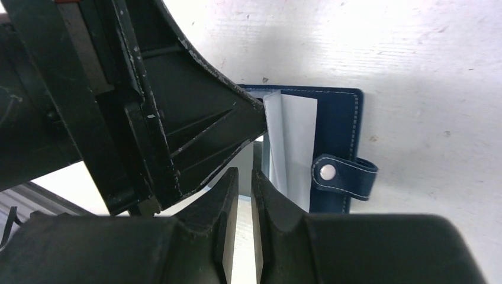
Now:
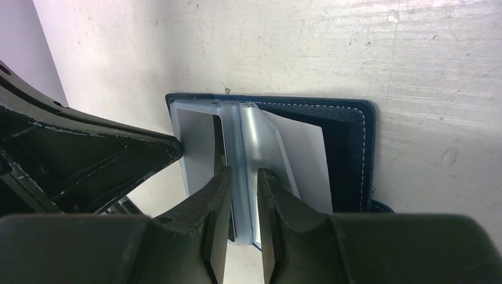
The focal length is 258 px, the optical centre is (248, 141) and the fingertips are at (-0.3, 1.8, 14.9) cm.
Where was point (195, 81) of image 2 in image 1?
[230, 72]
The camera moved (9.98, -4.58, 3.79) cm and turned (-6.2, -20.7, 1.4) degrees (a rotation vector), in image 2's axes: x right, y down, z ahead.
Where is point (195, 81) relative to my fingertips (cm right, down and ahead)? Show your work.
Same point in image 1: (230, 72)
Lens distortion: small
With the camera's turn undone = (230, 72) rotated by (6.2, 20.7, -1.4) degrees = (324, 37)
Disparity in x = 324 - 195 = 129 px
Pixels from centre = 324 - 248 = 76 px
Depth = (focal length * move right - pixels from centre * move ahead) / disparity = (258 * 9.98 - 76 * 3.79) / 129 = (2574.84 - 288.04) / 129 = 2286.8 / 129 = 17.7 cm
Right of the camera = (x - centre x) * depth / focal length = (195 - 248) * 17.7 / 258 = -3.6 cm
Down from the camera = (y - centre y) * depth / focal length = (81 - 141) * 17.7 / 258 = -4.1 cm
From the fingertips = (right, down, depth) - fingertips = (-3.6, -4.1, 17.7) - (-0.3, 1.8, 14.9) = (-3.3, -5.9, 2.8) cm
Between the fingers? no
